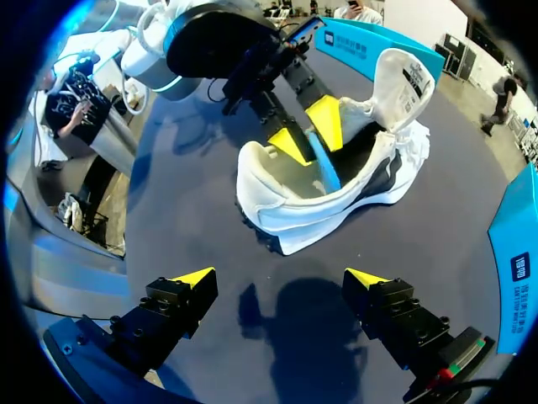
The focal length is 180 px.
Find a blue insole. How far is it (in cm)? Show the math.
Pixel: (325, 165)
Edge pixels: (313, 130), (334, 191)
Span in the image = sqrt((334 - 313)**2 + (191 - 130)**2) = 65 px
Real span ~ 5.0 cm
Distance = focal length * real span / span in the image = 180 * 5.0 / 65 = 13.8 cm
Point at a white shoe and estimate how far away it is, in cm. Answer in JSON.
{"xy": [336, 203], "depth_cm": 13.3}
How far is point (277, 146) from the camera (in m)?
0.14
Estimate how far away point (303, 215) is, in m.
0.13
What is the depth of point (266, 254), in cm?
20.1
